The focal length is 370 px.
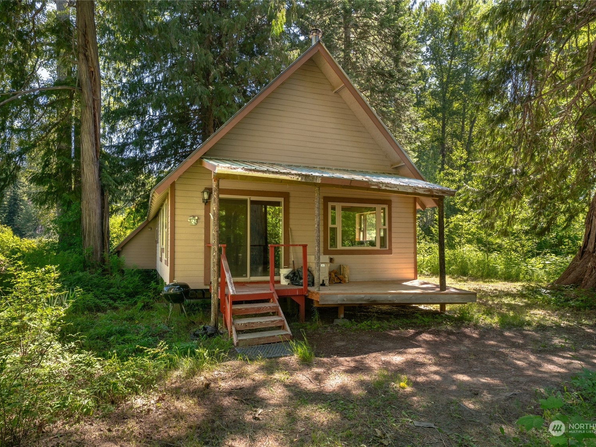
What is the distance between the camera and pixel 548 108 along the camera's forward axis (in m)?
11.1

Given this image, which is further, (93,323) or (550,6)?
(550,6)

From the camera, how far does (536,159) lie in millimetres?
11625

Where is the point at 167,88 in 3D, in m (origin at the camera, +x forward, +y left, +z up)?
(15.50, 5.48, 5.64)

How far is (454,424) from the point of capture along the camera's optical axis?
360 centimetres

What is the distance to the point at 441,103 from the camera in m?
29.7

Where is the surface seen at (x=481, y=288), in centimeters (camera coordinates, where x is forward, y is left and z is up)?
(1249, -605, -214)

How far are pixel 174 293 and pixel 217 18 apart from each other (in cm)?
1274

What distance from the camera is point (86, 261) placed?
39.6 feet

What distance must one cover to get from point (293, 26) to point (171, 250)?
1351cm

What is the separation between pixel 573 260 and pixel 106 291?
13.5 m

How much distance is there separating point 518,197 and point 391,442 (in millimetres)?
10844

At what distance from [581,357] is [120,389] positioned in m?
6.37

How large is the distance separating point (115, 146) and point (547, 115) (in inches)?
638

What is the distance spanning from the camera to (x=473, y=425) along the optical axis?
3.59 m

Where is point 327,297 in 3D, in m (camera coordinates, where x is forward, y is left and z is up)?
(7.52, -0.58, -1.48)

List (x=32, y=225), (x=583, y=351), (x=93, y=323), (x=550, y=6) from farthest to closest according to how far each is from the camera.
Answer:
1. (x=32, y=225)
2. (x=550, y=6)
3. (x=93, y=323)
4. (x=583, y=351)

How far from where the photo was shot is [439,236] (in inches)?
323

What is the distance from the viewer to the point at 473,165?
532 inches

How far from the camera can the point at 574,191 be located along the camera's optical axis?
11678mm

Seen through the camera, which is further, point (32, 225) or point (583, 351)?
point (32, 225)

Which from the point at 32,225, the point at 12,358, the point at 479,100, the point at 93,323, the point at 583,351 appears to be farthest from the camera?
the point at 32,225

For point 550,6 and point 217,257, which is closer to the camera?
point 217,257
